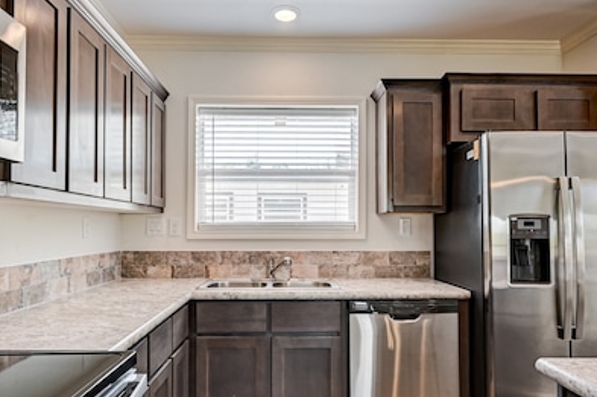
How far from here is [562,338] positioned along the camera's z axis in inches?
91.2

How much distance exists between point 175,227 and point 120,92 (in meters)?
1.11

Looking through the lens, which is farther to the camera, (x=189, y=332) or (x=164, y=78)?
(x=164, y=78)

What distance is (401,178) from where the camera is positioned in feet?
9.66

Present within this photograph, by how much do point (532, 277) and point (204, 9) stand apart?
2.37 m

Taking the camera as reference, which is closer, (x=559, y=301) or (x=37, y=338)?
(x=37, y=338)

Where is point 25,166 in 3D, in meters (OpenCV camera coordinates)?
(-0.83, -0.09, 1.42)

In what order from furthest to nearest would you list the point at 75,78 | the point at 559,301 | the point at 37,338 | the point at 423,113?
1. the point at 423,113
2. the point at 559,301
3. the point at 75,78
4. the point at 37,338

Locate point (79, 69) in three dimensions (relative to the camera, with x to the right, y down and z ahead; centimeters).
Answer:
(-85, -49, 185)

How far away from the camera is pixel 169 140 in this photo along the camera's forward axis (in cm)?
325

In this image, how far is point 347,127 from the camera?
11.0 feet

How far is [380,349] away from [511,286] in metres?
0.74

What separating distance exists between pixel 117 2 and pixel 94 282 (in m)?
1.62

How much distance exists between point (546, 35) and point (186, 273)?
114 inches

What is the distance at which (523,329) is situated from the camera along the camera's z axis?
2329 millimetres

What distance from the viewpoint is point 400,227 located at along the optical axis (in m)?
3.24

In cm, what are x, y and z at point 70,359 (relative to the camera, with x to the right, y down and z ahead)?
(-61, 43, 120)

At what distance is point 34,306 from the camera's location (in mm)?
1986

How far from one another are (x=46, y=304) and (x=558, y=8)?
3.22 m

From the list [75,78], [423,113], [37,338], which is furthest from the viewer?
[423,113]

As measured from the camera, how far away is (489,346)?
2349mm

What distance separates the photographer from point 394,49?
336 cm

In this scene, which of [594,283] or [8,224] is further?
[594,283]
